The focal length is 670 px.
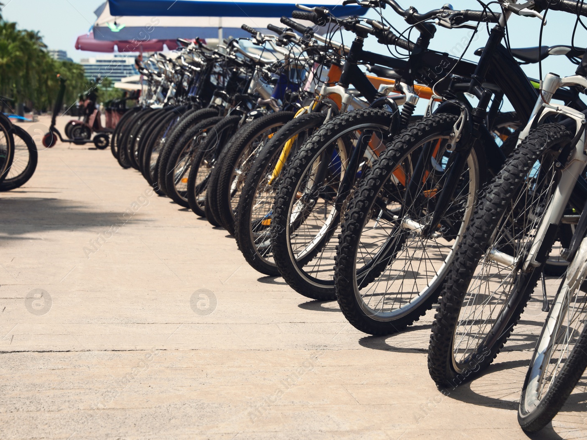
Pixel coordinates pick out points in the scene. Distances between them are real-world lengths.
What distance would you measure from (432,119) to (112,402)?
1537 millimetres

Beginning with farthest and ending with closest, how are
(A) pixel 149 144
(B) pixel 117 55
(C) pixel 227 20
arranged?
(B) pixel 117 55 > (C) pixel 227 20 > (A) pixel 149 144

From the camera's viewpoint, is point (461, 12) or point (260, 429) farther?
point (461, 12)

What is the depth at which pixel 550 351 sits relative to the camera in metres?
2.02

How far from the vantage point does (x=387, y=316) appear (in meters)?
2.88

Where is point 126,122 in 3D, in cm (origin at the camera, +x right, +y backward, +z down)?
(-267, -1074, -156)

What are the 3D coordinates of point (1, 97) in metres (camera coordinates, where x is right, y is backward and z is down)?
(-2.44, -5.60, -1.02)

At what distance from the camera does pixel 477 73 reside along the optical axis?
2.68 m

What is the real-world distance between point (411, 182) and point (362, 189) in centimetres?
29

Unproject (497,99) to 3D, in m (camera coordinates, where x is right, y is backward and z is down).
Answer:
(0.91, -3.02, -0.54)

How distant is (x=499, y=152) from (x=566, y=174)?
719mm

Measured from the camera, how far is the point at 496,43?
8.74ft

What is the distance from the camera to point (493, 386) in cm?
239

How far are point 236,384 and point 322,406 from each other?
32 centimetres

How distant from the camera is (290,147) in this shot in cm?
376

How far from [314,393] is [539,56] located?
1.40 meters

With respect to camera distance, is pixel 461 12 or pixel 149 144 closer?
pixel 461 12

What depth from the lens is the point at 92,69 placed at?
8528mm

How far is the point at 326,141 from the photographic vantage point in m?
3.02

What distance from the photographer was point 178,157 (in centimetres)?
559

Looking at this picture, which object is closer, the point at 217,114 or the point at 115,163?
the point at 217,114

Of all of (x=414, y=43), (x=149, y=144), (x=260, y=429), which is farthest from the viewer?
(x=149, y=144)

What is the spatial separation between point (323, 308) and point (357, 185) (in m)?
0.75
